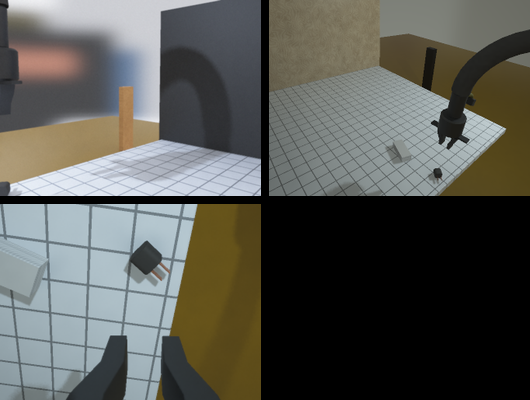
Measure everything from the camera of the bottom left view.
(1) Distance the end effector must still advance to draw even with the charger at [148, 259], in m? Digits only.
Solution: 0.132
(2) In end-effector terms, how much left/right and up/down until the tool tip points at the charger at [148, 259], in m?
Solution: right by 0.002, up by 0.005
